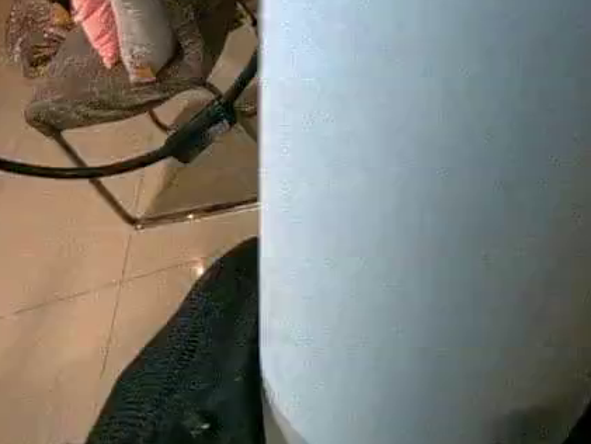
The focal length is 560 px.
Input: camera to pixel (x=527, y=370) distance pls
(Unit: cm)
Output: about 5.7 centimetres
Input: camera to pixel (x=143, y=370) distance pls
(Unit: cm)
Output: about 7.4 centimetres
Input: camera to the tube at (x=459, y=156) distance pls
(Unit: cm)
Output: about 4.5 centimetres
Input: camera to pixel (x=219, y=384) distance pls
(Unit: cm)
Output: about 7.1 centimetres
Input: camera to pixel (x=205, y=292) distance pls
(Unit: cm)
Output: about 8.6 centimetres
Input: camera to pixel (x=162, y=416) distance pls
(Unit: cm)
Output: about 6.7 centimetres
